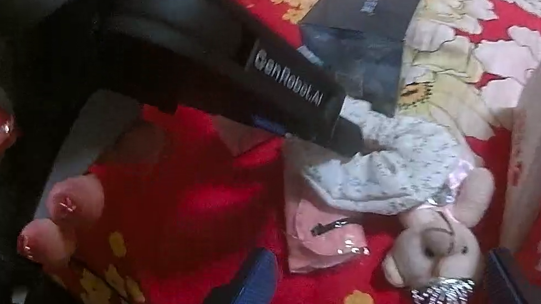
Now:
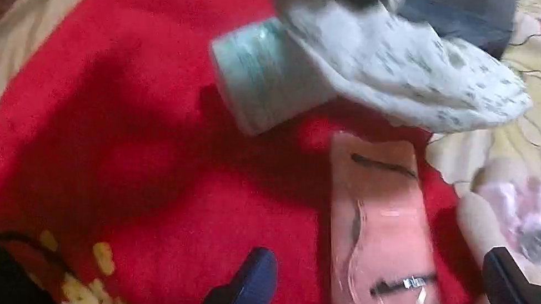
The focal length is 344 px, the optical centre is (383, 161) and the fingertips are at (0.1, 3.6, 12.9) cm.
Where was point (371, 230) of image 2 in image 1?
[311, 189]
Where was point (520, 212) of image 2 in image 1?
[425, 171]
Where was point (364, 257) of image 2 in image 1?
[306, 208]
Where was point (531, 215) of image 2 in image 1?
[434, 173]
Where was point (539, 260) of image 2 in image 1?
[443, 205]
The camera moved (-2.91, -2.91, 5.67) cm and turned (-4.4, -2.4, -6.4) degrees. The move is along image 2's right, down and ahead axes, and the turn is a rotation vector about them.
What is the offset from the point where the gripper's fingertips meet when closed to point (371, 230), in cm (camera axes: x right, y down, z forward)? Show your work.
Same point in image 1: (311, 189)
Lens distortion: small
With the camera's turn undone = (311, 189) rotated by (4.4, 2.4, 6.4) degrees = (325, 155)
Shift in y = 155 - 230 = -75 px
Pixels from centre = 155 - 161 = -6 px
Depth = (focal length × move down - pixels from centre × move ahead) / shift = (344 × (-2.91) - (-6) × 5.67) / (-75) = (-1001.04 - (-34.02)) / (-75) = -967.02 / (-75) = 12.9 cm
Right of the camera = (x - centre x) × depth / focal length = (371 - 383) × 12.9 / 344 = -0.5 cm
Down from the camera = (y - centre y) × depth / focal length = (230 - 161) × 12.9 / 344 = 2.6 cm
From the fingertips = (right, down, depth) - fingertips = (-0.5, 2.6, 12.9) - (0.1, 3.6, 12.9) = (-0.6, -1.0, 0.0) cm
Between the fingers? yes
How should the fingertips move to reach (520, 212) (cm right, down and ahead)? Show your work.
Same point in image 1: (425, 171)
Lens distortion: too large to triangulate
Depth ≈ 14.4 cm
Right of the camera ≈ 6.1 cm
Down from the camera ≈ 2.3 cm
From the fingertips = (right, down, depth) - fingertips = (6.1, 2.3, 14.4) - (0.1, 3.6, 12.9) = (6.0, -1.3, 1.5) cm
Between the fingers? no
